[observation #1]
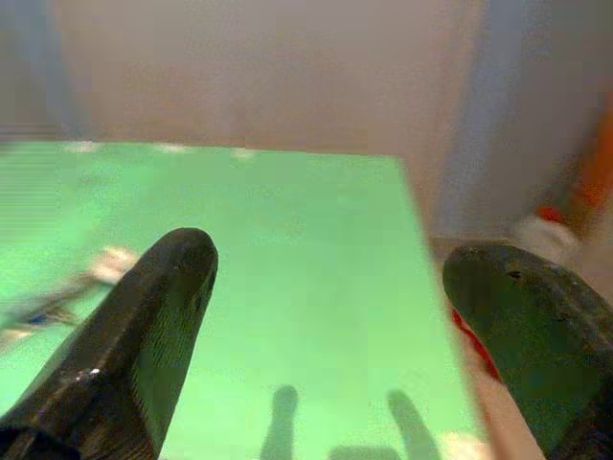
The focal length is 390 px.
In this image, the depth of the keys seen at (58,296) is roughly 33.4 centimeters.
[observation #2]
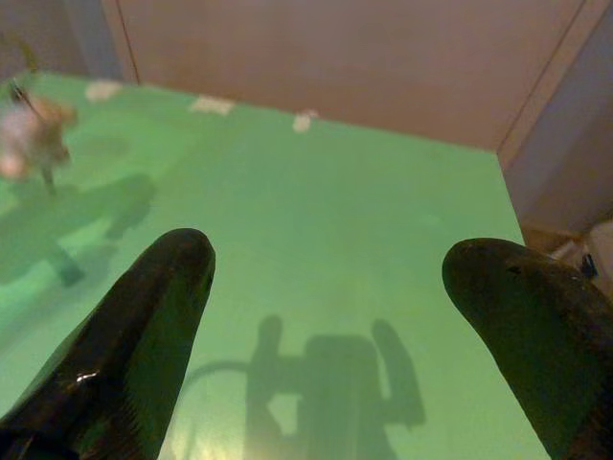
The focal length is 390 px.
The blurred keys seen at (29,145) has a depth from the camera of 24.6 centimeters.
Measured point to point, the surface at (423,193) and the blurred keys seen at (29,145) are 34.1 centimeters apart.
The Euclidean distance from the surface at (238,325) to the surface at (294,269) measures 6.6 centimeters.
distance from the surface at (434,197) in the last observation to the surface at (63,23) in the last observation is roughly 93.5 centimeters
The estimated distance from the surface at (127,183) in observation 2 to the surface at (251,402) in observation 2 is 23.9 centimeters.
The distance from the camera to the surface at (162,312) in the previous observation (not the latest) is 6.8 centimeters.
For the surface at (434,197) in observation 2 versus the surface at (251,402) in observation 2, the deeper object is the surface at (434,197) in observation 2.
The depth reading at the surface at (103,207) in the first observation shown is 47.6 centimeters.
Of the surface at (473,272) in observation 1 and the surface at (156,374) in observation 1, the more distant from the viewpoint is the surface at (473,272) in observation 1.
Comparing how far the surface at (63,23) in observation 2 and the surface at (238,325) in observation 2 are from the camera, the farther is the surface at (63,23) in observation 2.
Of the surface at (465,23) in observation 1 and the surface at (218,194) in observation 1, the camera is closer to the surface at (218,194) in observation 1.
